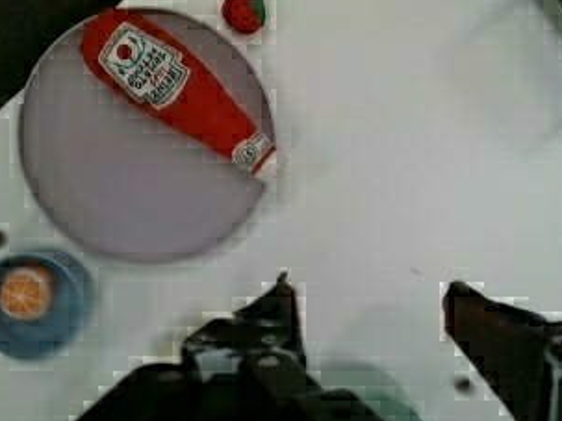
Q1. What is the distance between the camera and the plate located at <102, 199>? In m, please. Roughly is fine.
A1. roughly 0.57 metres

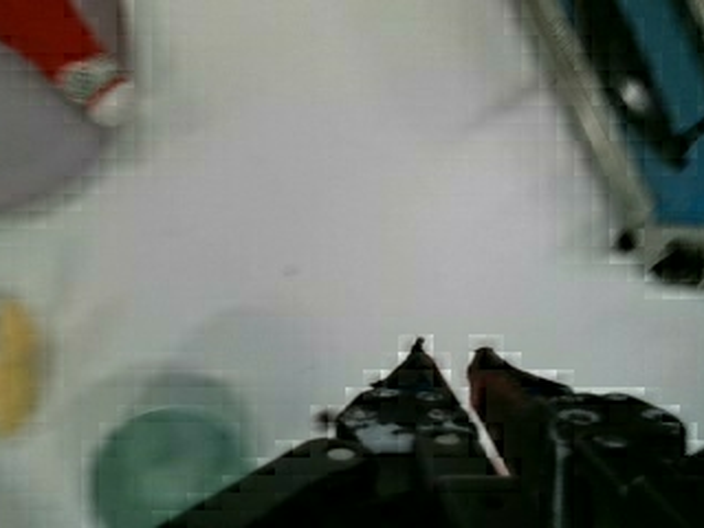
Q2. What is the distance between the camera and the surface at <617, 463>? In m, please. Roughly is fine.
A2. roughly 0.11 metres

